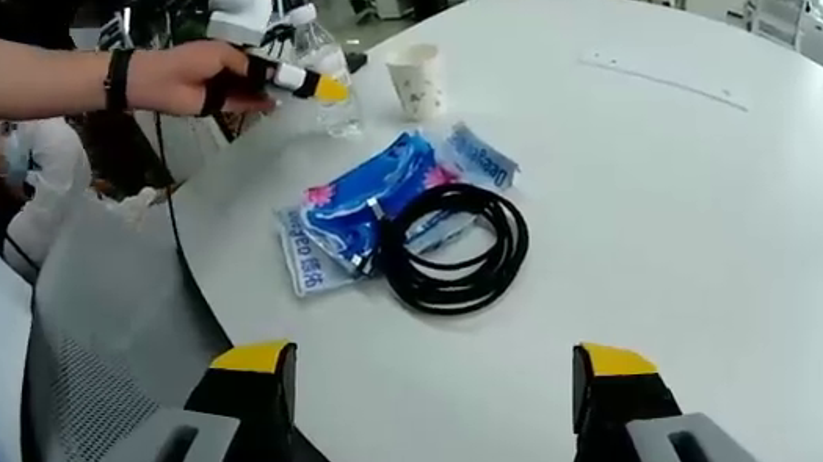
**Question:** What distance is the paper cup at (414,68) from the camera at? A rough figure will do. Spell it out.
**Answer:** Thirty-five centimetres

**Question:** Quick check: width of the paper cup at (414,68)? A rough figure will do. Spell it out.
**Answer:** Six centimetres

**Question:** how far apart the bottle at (317,49) and the paper cup at (414,68)
A rough figure will do. Spell it out.
**Answer:** Twelve centimetres

